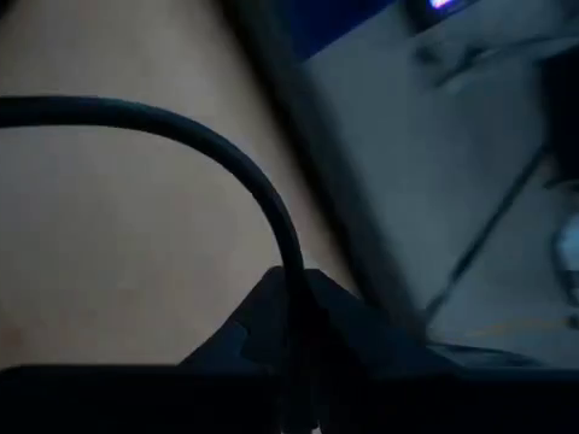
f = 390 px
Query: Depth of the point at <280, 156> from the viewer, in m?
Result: From the lens, the point at <280, 156> is about 0.19 metres away.
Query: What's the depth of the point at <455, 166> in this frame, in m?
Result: From the viewpoint of this photo, the point at <455, 166> is 2.03 metres away.
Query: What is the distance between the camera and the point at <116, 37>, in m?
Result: From where the picture was taken, the point at <116, 37> is about 0.14 metres away.
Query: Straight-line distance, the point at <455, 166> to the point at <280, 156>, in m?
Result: As the crow flies, the point at <455, 166> to the point at <280, 156> is 2.03 metres.
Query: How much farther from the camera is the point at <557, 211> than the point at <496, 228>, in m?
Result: From the viewpoint, the point at <557, 211> is farther than the point at <496, 228> by approximately 0.52 metres.
